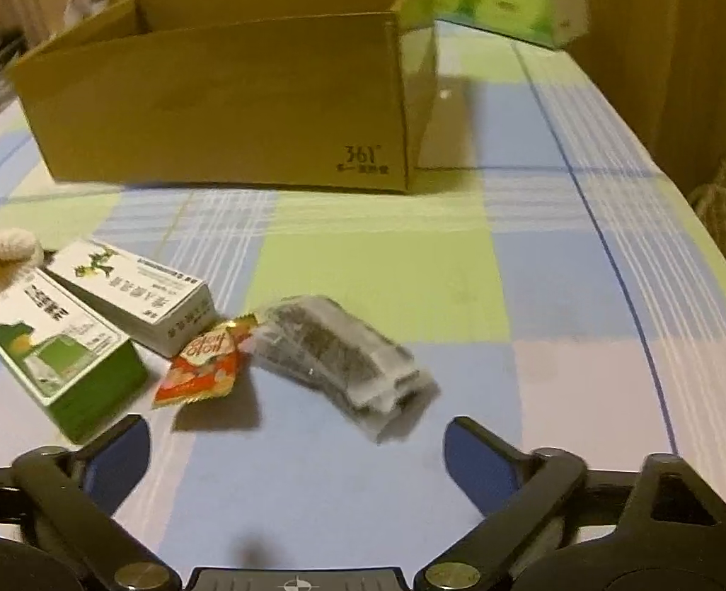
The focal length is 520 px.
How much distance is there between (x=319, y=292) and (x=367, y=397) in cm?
9.9

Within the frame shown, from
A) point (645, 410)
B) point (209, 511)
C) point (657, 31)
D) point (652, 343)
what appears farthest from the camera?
point (657, 31)

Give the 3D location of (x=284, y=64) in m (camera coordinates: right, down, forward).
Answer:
(-0.047, -0.147, 0.312)

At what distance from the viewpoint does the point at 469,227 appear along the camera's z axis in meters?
0.335

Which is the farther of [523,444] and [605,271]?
[605,271]

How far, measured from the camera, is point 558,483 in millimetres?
82

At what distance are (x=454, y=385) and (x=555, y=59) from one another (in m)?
0.488

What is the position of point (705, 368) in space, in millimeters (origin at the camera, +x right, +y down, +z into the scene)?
(181, 37, 235)

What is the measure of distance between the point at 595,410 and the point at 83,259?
301mm

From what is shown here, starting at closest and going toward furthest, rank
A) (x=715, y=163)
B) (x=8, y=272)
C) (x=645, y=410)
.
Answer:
(x=645, y=410), (x=8, y=272), (x=715, y=163)

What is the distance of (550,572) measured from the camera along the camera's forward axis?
5.8 cm

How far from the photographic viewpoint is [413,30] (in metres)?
0.340

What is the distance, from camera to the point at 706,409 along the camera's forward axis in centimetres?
21.7

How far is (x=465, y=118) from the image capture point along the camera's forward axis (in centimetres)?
44.8

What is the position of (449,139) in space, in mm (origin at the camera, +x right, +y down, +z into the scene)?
(73, -127, 420)

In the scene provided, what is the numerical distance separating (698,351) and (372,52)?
0.825 ft

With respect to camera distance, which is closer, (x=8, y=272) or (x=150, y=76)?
(x=8, y=272)

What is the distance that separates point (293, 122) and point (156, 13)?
1.019 feet

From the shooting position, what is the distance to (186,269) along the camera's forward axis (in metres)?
0.325

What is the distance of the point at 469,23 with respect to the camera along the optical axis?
25.60 inches

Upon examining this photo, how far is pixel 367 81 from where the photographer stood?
0.312 metres

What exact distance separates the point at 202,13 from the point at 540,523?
0.574 m
